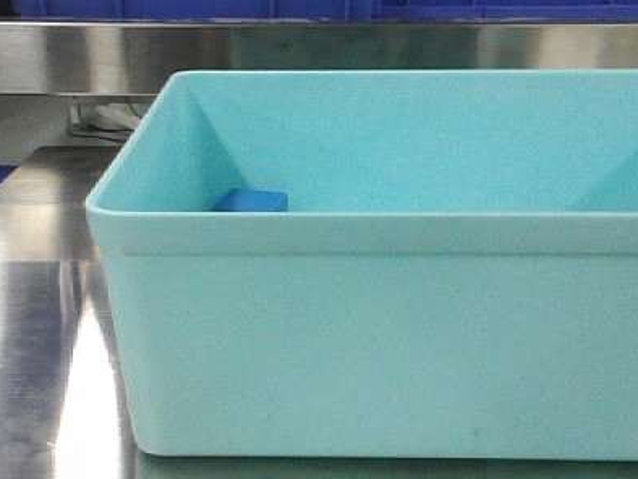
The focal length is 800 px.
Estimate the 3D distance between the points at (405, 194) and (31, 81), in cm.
35.0
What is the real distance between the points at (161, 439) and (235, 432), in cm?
2.7
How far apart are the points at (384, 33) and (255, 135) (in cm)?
21.7
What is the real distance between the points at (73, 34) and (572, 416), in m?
0.51
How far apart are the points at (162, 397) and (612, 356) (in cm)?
15.6
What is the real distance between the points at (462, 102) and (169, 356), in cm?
27.1
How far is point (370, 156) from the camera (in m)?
0.48
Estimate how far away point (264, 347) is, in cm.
27.3
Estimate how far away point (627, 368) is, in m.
0.27
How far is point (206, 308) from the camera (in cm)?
26.6
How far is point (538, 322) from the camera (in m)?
0.27
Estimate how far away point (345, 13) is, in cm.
71.2
